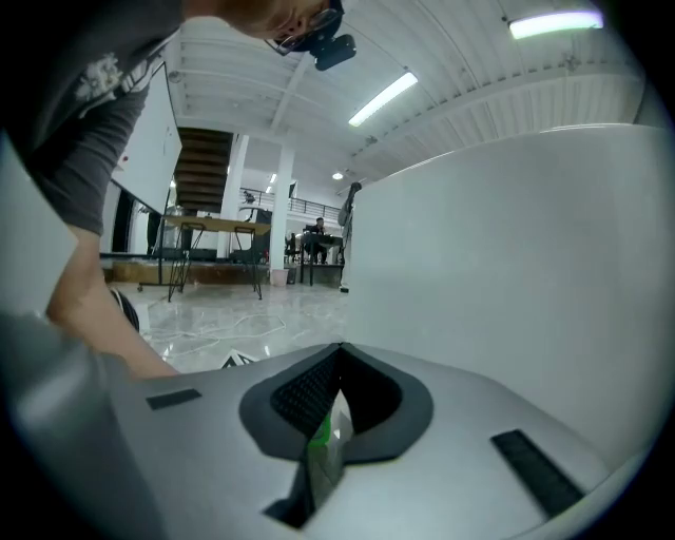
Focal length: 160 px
sensor-to-point [380, 136] distance - 259 cm
point [227, 322] distance from point [211, 266] - 175 cm
point [227, 322] depth value - 87 cm
closest between point [386, 151] and point [315, 126] - Point [315, 126]
point [211, 266] depth - 207 cm
straight-line distance point [217, 297] to point [446, 145] - 453 cm
